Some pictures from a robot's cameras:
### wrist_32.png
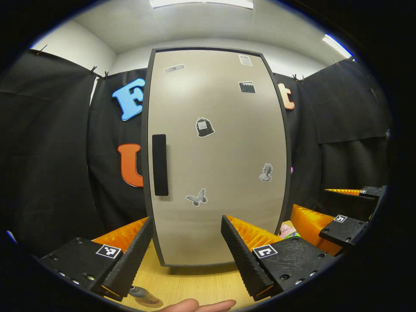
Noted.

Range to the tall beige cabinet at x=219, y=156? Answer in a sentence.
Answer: The tall beige cabinet at x=219, y=156 sits 30.0 centimeters from the camera.
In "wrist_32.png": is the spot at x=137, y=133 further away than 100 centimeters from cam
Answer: No
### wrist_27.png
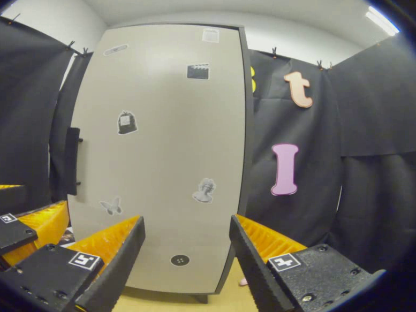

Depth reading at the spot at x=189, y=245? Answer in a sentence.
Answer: The distance between the lens and the spot at x=189, y=245 is 32.7 centimeters.
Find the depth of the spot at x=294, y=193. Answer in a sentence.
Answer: The distance between the lens and the spot at x=294, y=193 is 87.9 centimeters.
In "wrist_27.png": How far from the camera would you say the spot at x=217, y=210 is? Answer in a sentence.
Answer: The spot at x=217, y=210 lies at roughly 33.5 centimeters from the camera.
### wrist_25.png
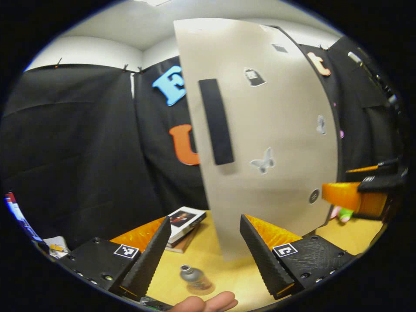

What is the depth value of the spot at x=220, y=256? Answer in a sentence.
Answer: The camera is separated from the spot at x=220, y=256 by 40.2 centimeters.
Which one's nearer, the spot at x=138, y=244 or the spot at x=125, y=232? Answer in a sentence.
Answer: Of the spot at x=138, y=244 and the spot at x=125, y=232, the lower depth value goes to the spot at x=138, y=244.
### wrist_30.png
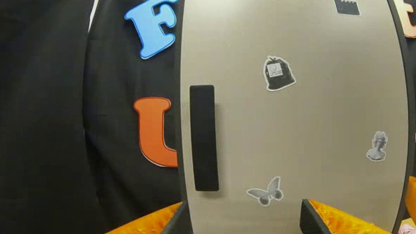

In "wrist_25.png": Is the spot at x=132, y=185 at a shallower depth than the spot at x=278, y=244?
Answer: No
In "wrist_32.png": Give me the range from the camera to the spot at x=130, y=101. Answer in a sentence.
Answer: In camera coordinates, the spot at x=130, y=101 has a depth of 74.0 centimeters.
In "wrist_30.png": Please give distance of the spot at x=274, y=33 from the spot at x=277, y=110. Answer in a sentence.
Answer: The spot at x=277, y=110 lies at a distance from the spot at x=274, y=33 of about 12.1 centimeters.
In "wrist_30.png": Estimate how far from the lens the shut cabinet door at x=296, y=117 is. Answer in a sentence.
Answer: The shut cabinet door at x=296, y=117 sits 27.7 centimeters from the camera.
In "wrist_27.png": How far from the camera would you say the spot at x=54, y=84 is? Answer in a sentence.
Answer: Measured from the camera, the spot at x=54, y=84 is 69.6 centimeters away.
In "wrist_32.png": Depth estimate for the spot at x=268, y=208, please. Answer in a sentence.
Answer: The camera is separated from the spot at x=268, y=208 by 31.6 centimeters.
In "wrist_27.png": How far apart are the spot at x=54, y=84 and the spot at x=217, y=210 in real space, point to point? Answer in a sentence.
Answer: Measured point to point, the spot at x=54, y=84 and the spot at x=217, y=210 are 127.0 centimeters apart.
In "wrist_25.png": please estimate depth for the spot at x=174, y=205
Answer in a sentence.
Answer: The range from the camera to the spot at x=174, y=205 is 91.6 centimeters.
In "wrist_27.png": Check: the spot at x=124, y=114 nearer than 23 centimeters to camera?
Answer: No
